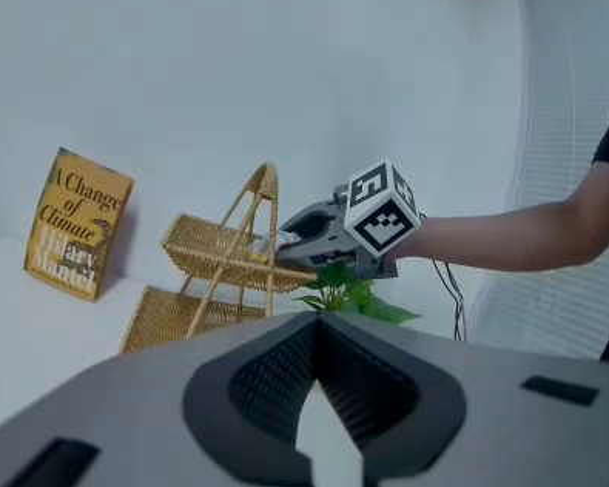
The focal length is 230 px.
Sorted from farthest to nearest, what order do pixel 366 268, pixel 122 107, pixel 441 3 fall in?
1. pixel 441 3
2. pixel 122 107
3. pixel 366 268

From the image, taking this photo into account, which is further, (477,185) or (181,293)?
(477,185)

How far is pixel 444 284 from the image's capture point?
704 millimetres

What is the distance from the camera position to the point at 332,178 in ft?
1.98

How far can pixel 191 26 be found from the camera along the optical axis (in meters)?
0.37

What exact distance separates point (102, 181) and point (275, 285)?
0.36 metres

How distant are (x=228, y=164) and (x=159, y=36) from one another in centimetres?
35.0

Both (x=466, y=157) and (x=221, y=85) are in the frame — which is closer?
(x=221, y=85)

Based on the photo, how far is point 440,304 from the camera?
2.393 feet

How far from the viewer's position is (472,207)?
0.68 m

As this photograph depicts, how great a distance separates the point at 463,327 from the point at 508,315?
0.14m

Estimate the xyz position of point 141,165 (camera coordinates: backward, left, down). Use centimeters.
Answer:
(-43.5, 36.2, -15.8)

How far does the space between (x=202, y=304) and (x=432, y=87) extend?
0.92m

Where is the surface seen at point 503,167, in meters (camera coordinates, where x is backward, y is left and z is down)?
(-0.591, -0.658, -0.227)

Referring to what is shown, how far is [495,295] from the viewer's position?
585mm

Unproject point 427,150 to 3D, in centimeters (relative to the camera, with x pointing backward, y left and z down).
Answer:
(-69.7, -42.8, -31.2)

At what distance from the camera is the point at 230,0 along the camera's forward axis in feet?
1.21

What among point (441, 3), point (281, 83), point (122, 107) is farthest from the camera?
point (441, 3)

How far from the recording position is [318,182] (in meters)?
0.59

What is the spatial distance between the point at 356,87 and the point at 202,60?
0.41 m

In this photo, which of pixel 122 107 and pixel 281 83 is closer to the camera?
pixel 122 107

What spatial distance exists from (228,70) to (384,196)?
48.3cm

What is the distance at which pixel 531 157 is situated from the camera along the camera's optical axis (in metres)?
0.52
